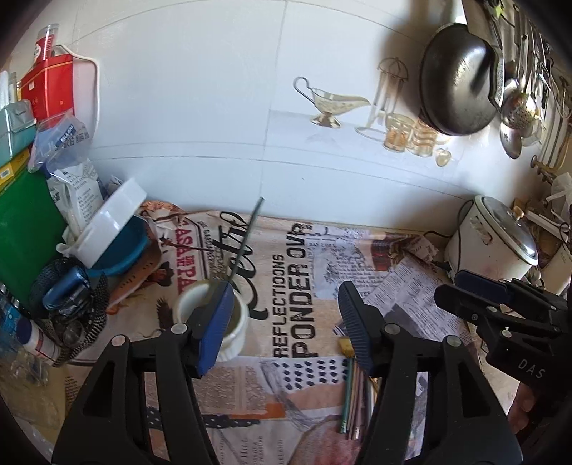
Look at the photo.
**Compare the depth of the blue bowl @ (127, 245) and the white ceramic cup @ (238, 324); which is closer to the camera?**
The white ceramic cup.

**I want to know how far the newspaper-print cloth @ (286, 250) is from the camera. Answer in centimeters. A rough figure will do.**
46 centimeters.

**Pixel (153, 65) and pixel (144, 180): how much farther off is the second one? Answer in centimeters. A rough figure will do.**
15 centimeters.

**Please tell me the depth of pixel (193, 256) as seen from the camera. Answer in centimeters. A rough figure will do.**
41 centimeters.

